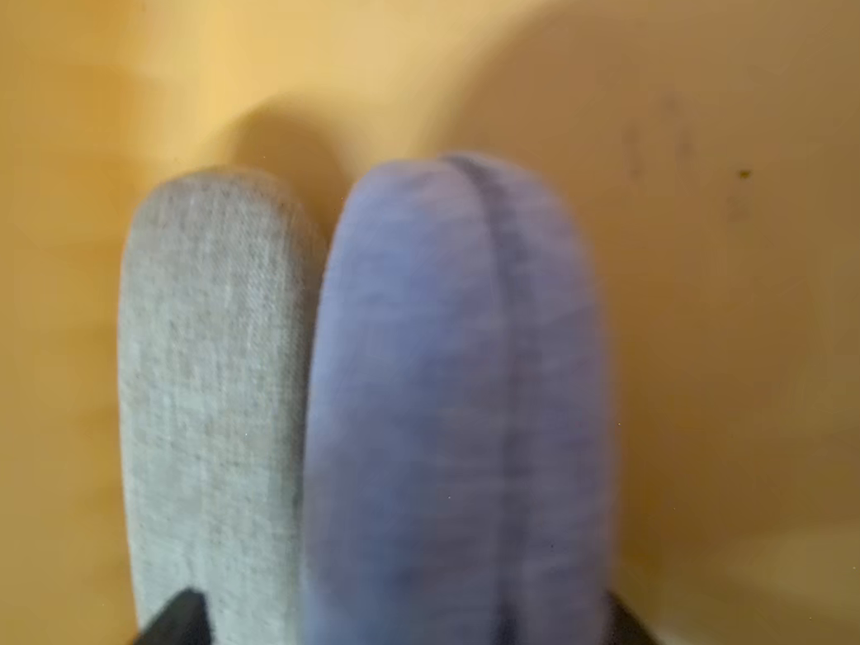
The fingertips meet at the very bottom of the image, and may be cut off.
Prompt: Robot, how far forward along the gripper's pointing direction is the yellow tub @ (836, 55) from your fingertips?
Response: Approx. 2.4 cm.

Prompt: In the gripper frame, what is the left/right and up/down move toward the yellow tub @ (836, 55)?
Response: 6.3 cm right; 8.3 cm up.

